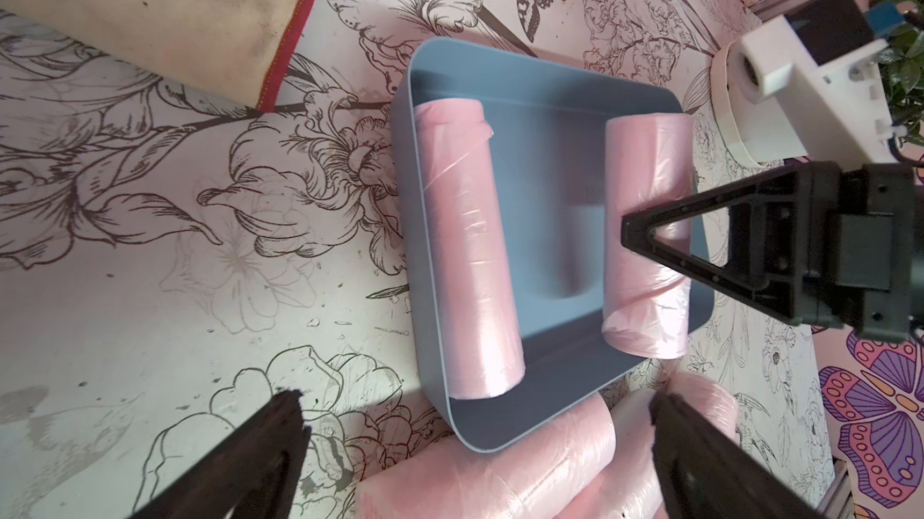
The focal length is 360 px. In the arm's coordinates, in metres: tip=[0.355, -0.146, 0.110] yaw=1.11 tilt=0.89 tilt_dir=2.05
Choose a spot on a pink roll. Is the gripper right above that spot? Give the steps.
Pink roll: at (484, 366)
Where the gripper would land: (360, 359)
Error right in the image ~ 0.039 m
Error up in the image ~ -0.001 m
Image right, in the arm's axes = (cos(yaw), sin(yaw)) = (cos(1.11), sin(1.11)) = (0.445, 0.896)
Image up, in the arm's axes = (-sin(yaw), cos(yaw)) = (-0.896, 0.445)
Move = error right * image right + error up * image up = 0.039 * (0.445, 0.896) + (-0.001) * (-0.896, 0.445) = (0.018, 0.034) m
Goal = tip + move = (0.355, -0.146) + (0.018, 0.034) = (0.373, -0.112) m
Length of the move = sqrt(0.018**2 + 0.034**2) = 0.038 m
Lined up (within 0.02 m)? 0.038 >= 0.02, so no
